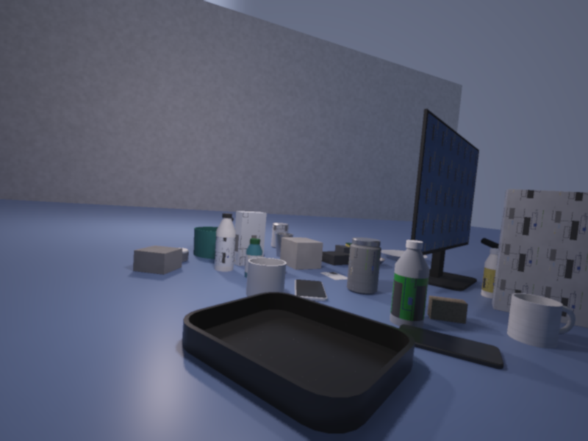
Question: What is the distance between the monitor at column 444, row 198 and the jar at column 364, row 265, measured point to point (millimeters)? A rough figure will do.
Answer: 366

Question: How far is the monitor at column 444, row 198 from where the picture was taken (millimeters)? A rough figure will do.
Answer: 947

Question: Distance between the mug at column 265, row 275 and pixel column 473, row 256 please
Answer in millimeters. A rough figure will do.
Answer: 1381

